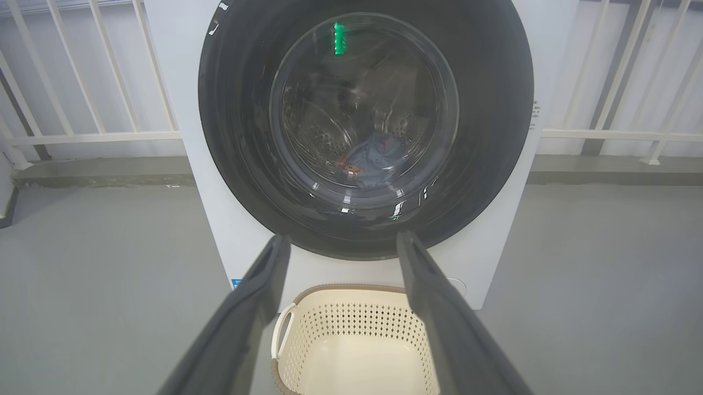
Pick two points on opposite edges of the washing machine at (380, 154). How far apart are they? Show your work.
Physical span ≈ 57.9 cm
Edge pixels: (188, 154), (534, 154)
Span in pixels = 534 - 188 = 346 px
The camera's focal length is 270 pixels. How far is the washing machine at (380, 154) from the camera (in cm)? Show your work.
Depth = focal length · physical span / span in pixels = 270 · 57.9 / 346 = 45.2 cm
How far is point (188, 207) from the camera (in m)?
1.02
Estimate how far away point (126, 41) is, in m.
0.89
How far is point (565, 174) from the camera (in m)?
1.22
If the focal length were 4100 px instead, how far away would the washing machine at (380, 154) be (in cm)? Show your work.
Depth = focal length · physical span / span in pixels = 4100 · 57.9 / 346 = 686.1 cm
